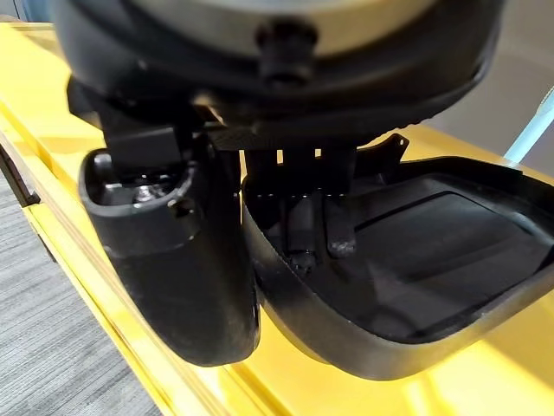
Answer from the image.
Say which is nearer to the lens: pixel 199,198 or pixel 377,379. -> pixel 199,198
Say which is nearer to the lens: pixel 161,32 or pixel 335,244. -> pixel 161,32
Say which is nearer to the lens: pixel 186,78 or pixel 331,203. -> pixel 186,78
